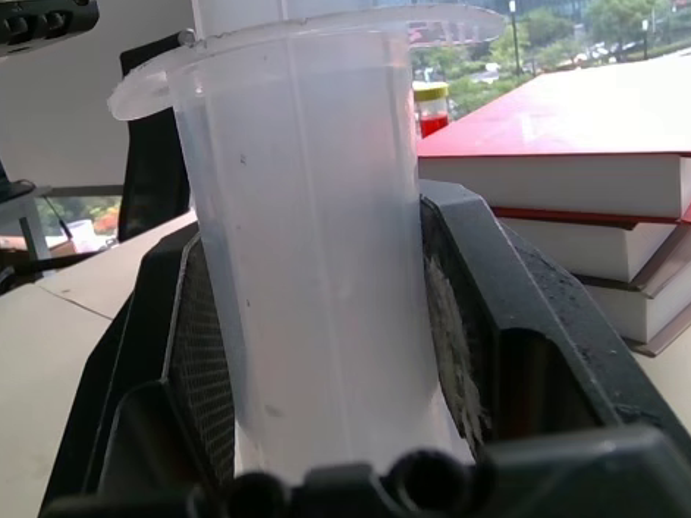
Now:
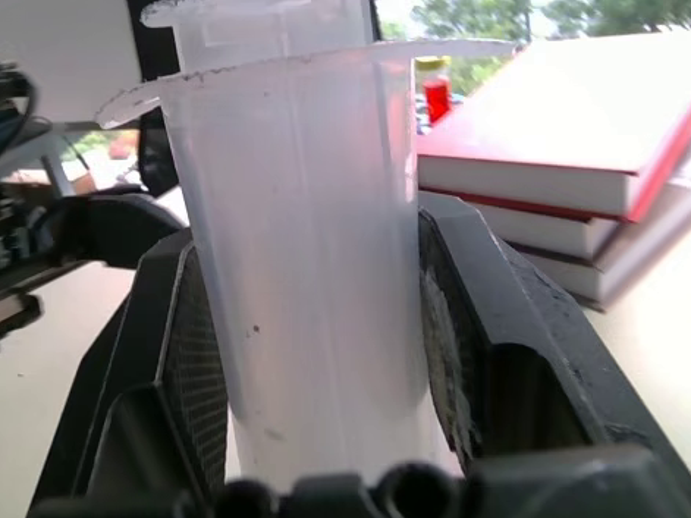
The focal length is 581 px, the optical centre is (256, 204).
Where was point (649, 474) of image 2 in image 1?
on the gripper
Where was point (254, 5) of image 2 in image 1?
moved
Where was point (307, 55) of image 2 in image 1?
moved
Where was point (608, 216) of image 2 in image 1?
[655, 219]
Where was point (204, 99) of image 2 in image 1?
moved
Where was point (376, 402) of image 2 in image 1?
moved
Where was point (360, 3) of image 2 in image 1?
moved
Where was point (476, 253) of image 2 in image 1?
on the gripper
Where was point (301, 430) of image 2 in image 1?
moved
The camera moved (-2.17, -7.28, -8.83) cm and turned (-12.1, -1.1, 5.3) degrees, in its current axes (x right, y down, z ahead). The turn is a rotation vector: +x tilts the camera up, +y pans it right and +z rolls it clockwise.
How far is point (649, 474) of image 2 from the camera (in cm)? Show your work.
Match in image 1: it moves with the camera, so can't triangulate
Estimated depth ~ 4.6 cm
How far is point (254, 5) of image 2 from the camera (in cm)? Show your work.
Match in image 1: it moved, so can't triangulate
Estimated depth ~ 7.1 cm
